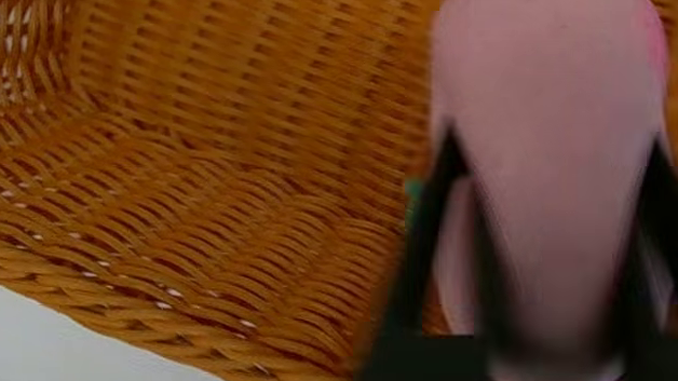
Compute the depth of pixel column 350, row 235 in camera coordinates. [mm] around 257 millimeters
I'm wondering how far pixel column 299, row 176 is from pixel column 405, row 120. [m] around 0.046 meters
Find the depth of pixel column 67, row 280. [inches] around 8.3 inches
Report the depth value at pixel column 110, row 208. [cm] around 24.8 centimeters
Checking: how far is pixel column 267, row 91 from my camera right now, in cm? around 27.5 centimeters
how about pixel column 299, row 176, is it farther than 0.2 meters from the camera yes
